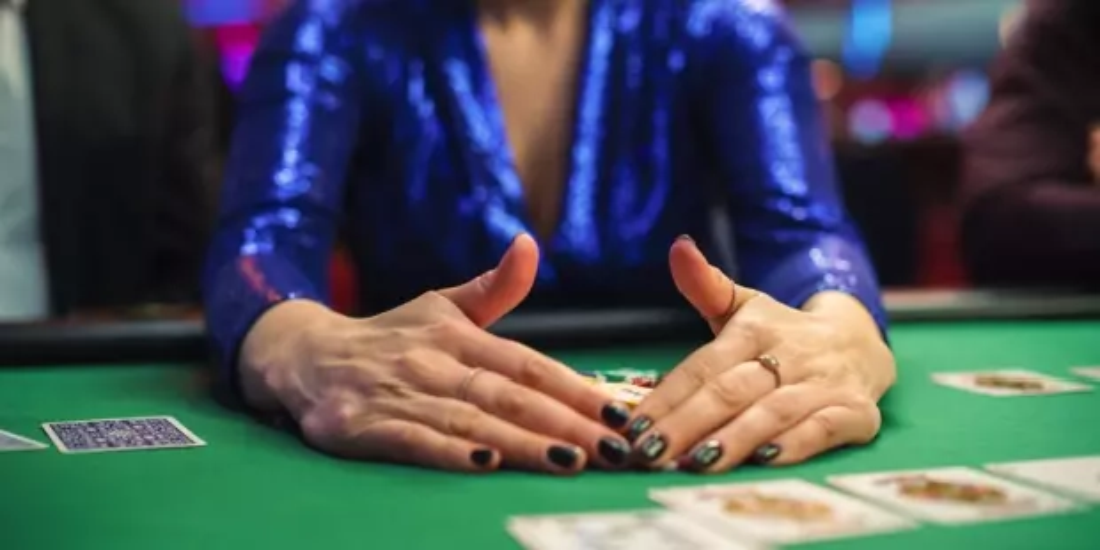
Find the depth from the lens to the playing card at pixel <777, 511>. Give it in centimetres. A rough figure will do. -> The camera is 76 centimetres from the playing card at pixel <777, 511>.
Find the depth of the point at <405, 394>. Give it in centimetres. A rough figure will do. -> The camera is 86 centimetres from the point at <405, 394>.
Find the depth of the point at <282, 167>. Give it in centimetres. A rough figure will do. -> The camera is 107 centimetres from the point at <282, 167>.
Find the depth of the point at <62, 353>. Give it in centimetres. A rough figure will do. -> The camera is 112 centimetres from the point at <62, 353>.
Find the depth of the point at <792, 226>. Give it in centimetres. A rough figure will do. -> The camera is 111 centimetres from the point at <792, 226>.
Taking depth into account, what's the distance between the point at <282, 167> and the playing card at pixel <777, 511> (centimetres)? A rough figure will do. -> Somewhere around 39 centimetres.
